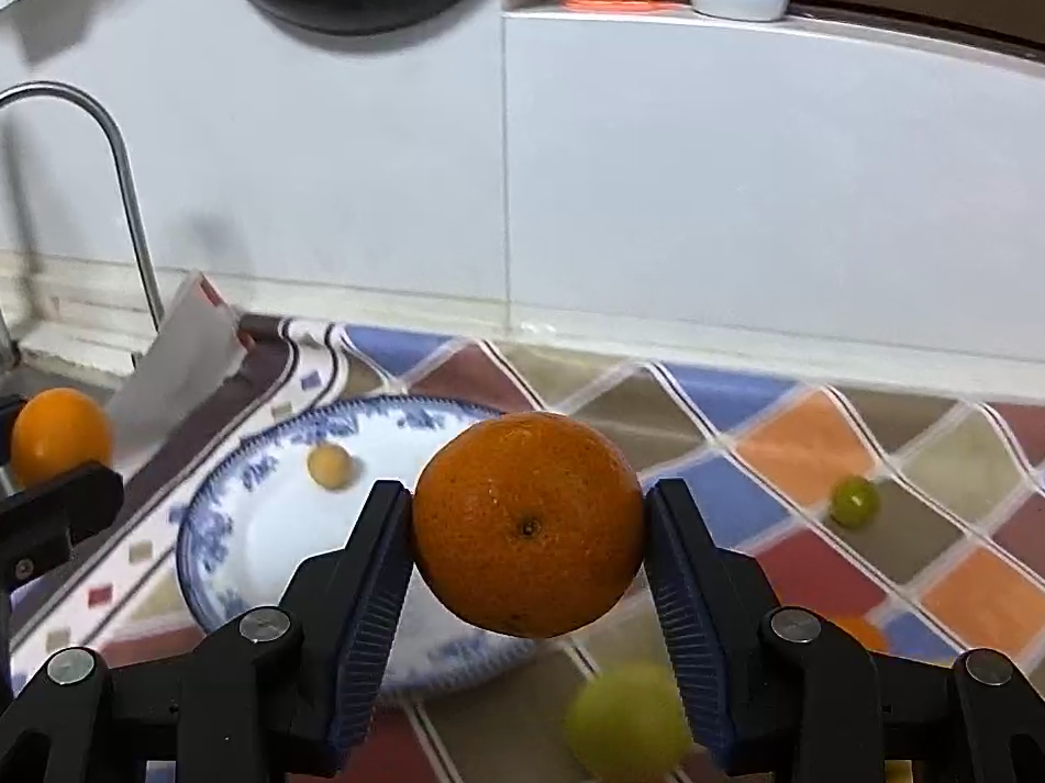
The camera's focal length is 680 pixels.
Q1. How far should the jaws open to grab the large round orange @ (527, 507)?
A1. 0.040 metres

Q2. The small green fruit @ (625, 726) or the large round orange @ (527, 507), which one's closer?
A2. the large round orange

Q3. What is the depth value of the plate @ (258, 512)?
A3. 0.340 metres

Q4. How far does the camera sit from the small yellow round fruit @ (332, 468)?
A4. 0.359 metres

